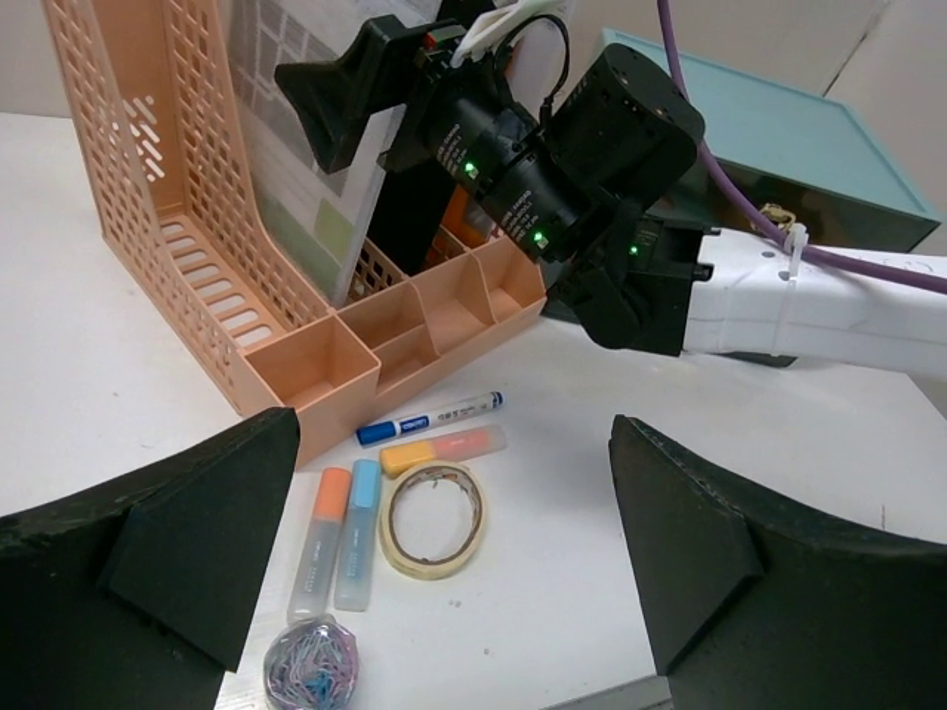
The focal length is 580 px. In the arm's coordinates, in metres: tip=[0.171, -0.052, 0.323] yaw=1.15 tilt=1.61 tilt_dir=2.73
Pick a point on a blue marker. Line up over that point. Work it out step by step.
Blue marker: pixel (429, 419)
Where the gripper would land: (339, 678)
Gap right in the picture: about 0.049 m
Gap up in the picture: about 0.220 m
Picture right, in the arm's axes = (cos(yaw), sin(yaw)) = (cos(1.15), sin(1.15)) = (0.408, 0.913)
Picture up, in the arm's axes = (-sin(yaw), cos(yaw)) = (-0.913, 0.408)
Move = gap right * picture right + gap up * picture up = 0.049 * (0.408, 0.913) + 0.220 * (-0.913, 0.408) = (-0.181, 0.134) m
Goal = tip + move = (0.171, -0.052) + (-0.181, 0.134) = (-0.010, 0.082) m
Length of the move = sqrt((-0.181)^2 + 0.134^2) = 0.225 m
Lined up to begin with (within 0.02 m)? 0.225 >= 0.02, so no
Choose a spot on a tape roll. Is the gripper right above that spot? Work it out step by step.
Tape roll: pixel (432, 518)
Where the gripper would land: (339, 678)
Gap right in the picture: about 0.060 m
Gap up in the picture: about 0.132 m
Picture right, in the arm's axes = (cos(yaw), sin(yaw)) = (cos(1.15), sin(1.15)) = (0.408, 0.913)
Picture up, in the arm's axes = (-sin(yaw), cos(yaw)) = (-0.913, 0.408)
Move = gap right * picture right + gap up * picture up = 0.060 * (0.408, 0.913) + 0.132 * (-0.913, 0.408) = (-0.096, 0.109) m
Goal = tip + move = (0.171, -0.052) + (-0.096, 0.109) = (0.075, 0.057) m
Length of the move = sqrt((-0.096)^2 + 0.109^2) = 0.145 m
Lined up (within 0.02 m)? 0.145 >= 0.02, so no
